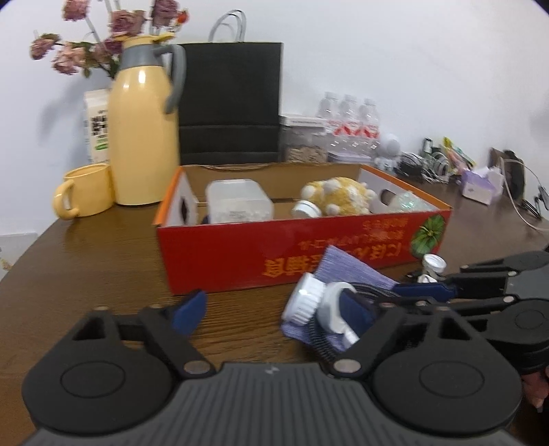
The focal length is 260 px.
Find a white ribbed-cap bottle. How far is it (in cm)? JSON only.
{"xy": [305, 302], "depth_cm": 17.4}
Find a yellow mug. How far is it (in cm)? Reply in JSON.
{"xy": [86, 192], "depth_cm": 35.4}
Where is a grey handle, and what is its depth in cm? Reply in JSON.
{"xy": [179, 74], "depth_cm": 34.0}
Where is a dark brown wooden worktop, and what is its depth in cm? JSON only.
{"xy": [103, 268], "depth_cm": 24.8}
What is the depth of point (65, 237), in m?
0.304
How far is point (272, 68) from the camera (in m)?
0.488
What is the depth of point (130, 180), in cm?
39.1
